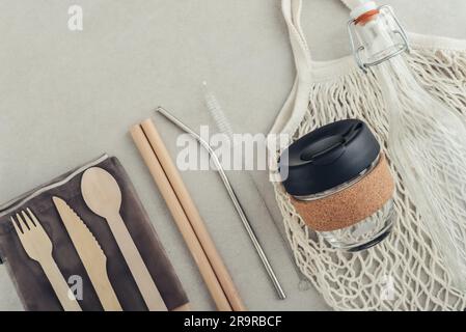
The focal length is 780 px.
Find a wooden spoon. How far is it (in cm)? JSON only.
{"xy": [109, 210], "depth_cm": 70.9}
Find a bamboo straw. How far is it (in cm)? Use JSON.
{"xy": [193, 215], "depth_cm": 72.1}
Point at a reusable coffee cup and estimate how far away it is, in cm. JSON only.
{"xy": [341, 185], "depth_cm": 64.9}
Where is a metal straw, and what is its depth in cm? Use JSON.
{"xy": [233, 198], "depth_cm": 73.0}
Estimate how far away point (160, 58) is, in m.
0.75
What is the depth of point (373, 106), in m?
0.72
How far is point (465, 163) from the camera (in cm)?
68.4
